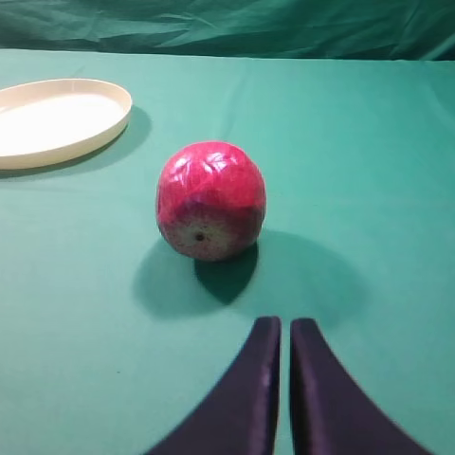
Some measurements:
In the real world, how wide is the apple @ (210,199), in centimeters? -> 7.3 cm
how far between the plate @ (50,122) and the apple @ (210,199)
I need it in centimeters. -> 32.5 cm
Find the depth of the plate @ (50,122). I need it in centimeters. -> 51.7 cm
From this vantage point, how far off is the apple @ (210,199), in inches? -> 11.3 in
